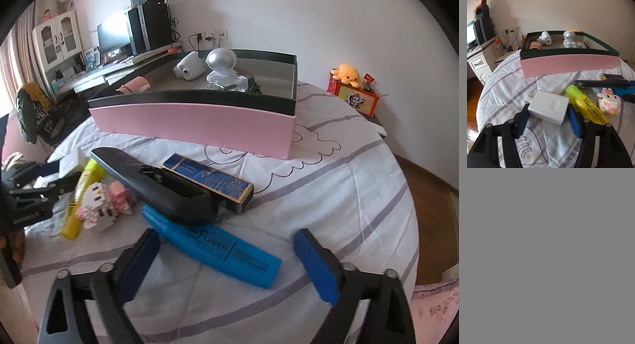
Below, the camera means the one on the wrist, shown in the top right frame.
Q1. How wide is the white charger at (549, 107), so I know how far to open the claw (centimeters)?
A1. ~4.8 centimeters.

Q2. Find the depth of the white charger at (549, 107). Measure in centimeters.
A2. ~9.9 centimeters.

